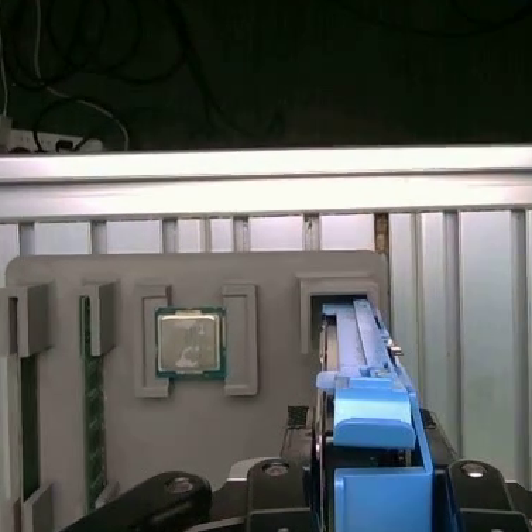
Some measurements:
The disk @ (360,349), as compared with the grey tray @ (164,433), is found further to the right in the image.
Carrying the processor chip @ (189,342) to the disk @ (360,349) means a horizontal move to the right in the frame.
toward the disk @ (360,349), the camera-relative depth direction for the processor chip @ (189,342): closer
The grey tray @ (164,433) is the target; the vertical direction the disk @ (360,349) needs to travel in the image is down.
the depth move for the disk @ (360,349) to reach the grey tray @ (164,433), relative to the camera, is farther
